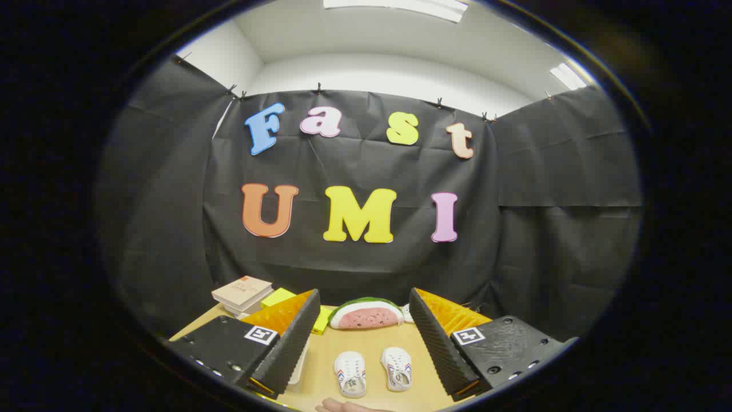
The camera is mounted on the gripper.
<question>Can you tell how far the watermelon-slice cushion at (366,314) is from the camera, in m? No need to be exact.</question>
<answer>Its depth is about 0.57 m.</answer>
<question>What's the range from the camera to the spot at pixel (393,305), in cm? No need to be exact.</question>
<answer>Approximately 61 cm.</answer>
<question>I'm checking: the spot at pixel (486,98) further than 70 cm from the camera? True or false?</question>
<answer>true</answer>
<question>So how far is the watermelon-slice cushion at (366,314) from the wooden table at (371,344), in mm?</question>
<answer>Close to 139 mm.</answer>
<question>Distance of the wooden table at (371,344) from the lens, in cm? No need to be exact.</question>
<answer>The camera is 47 cm from the wooden table at (371,344).</answer>
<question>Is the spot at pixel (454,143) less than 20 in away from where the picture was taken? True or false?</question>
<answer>false</answer>
